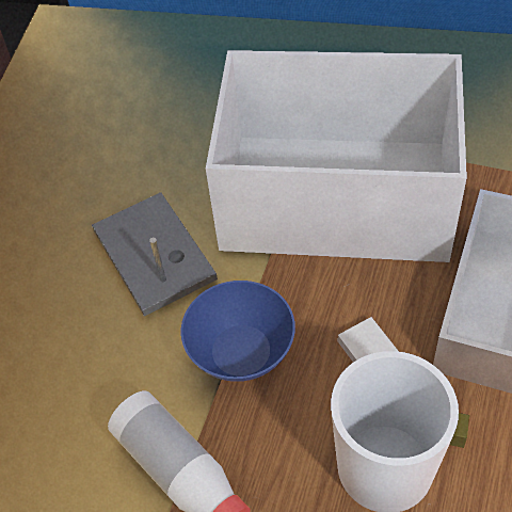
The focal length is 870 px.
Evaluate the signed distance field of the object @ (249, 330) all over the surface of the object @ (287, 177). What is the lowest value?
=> Around 2.2in.
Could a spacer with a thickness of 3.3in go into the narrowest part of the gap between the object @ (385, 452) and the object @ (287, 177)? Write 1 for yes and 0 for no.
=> 1
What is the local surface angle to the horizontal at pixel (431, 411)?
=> Around 87°.
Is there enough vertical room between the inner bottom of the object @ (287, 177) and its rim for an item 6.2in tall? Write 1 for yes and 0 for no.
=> 0
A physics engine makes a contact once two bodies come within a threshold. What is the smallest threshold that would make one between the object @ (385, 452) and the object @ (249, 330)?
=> Around 2.6in.
